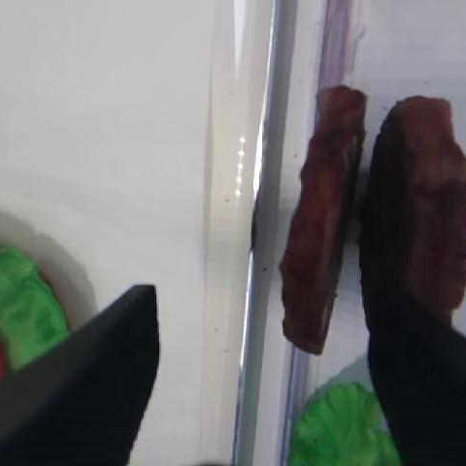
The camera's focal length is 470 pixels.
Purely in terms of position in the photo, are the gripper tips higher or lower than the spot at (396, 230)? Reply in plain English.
In the photo, the gripper tips appear lower than the spot at (396, 230).
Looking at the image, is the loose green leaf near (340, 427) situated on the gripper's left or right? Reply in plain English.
Going by the photo, right.
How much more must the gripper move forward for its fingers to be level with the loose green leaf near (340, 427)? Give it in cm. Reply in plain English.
About 6.0cm along the axis.
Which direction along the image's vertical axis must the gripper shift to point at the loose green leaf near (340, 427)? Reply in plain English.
Needs to go down.
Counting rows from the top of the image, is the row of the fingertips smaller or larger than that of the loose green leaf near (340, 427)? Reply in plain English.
The row number is smaller for the fingertips.
